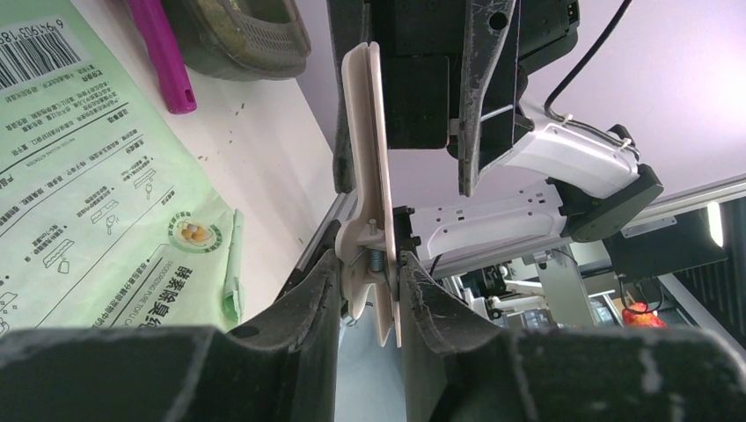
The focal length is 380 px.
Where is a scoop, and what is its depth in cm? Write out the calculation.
Location: (163, 53)
Opposite edges: (150, 59), (178, 48)
Apparent size = sqrt((178 - 150)^2 + (59 - 48)^2) = 30 px
Physical size: about 2.9 cm
Distance from the camera = focal length * physical size / apparent size = 380 * 2.9 / 30 = 36.7 cm
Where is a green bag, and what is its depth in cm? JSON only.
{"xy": [79, 175], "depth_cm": 25.9}
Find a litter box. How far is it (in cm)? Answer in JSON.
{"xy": [237, 40], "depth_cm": 40.4}
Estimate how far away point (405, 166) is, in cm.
81.9
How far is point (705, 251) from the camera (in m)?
0.829
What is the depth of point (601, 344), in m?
0.033
